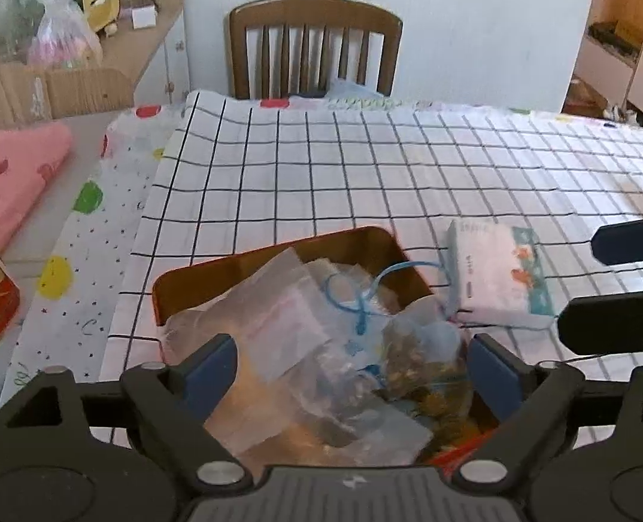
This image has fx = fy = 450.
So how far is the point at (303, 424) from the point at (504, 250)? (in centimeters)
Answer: 25.5
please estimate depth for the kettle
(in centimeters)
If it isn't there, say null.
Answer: null
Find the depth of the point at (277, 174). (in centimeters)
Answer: 49.2
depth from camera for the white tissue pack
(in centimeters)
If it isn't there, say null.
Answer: 36.5
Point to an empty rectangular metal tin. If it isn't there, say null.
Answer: null
